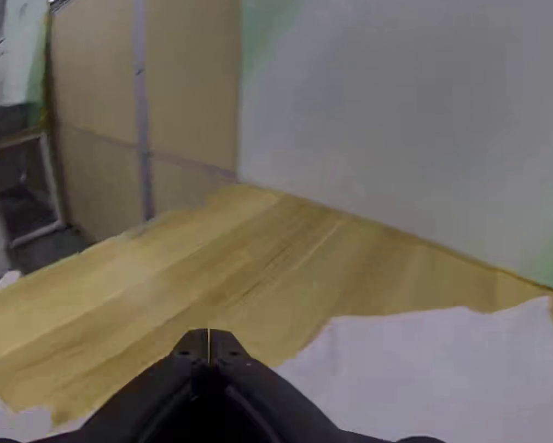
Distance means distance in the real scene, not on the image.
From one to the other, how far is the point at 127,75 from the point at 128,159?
30.0cm

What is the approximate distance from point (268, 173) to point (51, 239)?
1.665 meters

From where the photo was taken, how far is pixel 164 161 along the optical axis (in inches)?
34.34

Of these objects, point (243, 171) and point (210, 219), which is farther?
point (243, 171)

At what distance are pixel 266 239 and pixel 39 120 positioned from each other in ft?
5.526

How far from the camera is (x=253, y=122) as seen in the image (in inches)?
25.36

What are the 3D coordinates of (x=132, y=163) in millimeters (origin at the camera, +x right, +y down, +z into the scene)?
(-493, -201, 981)

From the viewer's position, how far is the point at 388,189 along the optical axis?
54.2cm

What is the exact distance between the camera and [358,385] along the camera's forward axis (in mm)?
264

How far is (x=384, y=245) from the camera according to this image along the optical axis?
512mm

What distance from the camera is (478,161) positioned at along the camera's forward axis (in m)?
0.440

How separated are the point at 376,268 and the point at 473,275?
0.174 metres

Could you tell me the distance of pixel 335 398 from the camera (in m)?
0.250

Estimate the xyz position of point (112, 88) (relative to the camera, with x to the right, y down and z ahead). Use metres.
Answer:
(-0.555, -0.466, 0.906)

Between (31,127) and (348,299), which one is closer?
(348,299)

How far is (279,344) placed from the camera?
315 millimetres

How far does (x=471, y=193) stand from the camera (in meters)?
0.464

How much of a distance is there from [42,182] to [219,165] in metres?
1.613

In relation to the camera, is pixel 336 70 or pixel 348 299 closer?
pixel 348 299

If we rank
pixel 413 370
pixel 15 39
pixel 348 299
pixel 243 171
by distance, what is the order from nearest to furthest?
pixel 413 370
pixel 348 299
pixel 243 171
pixel 15 39

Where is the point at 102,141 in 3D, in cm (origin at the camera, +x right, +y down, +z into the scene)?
(-67.7, -31.8, 106.1)

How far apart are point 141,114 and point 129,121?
0.270 feet

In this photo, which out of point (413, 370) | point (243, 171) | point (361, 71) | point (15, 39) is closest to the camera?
point (413, 370)
